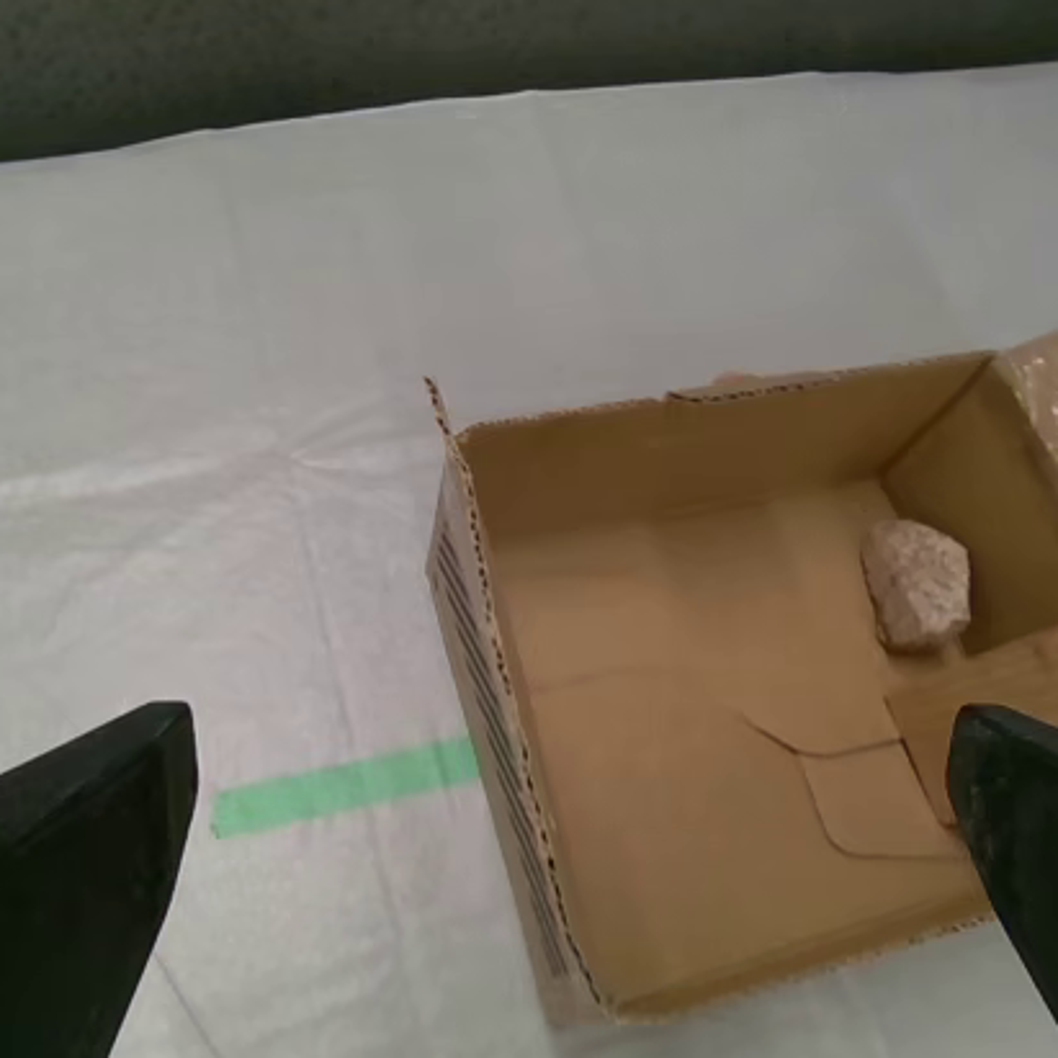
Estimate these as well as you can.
> Measure the width of the rock from the image. Round it.
approximately 4 centimetres
> How far away does the box at pixel (722, 830) sit from the point where this was shot? Round it.
approximately 42 centimetres
> Using depth, how far is the box at pixel (722, 830) from the rock at pixel (915, 570)? Round it.
approximately 14 centimetres
> How far does the camera sit from the rock? Round it.
approximately 44 centimetres
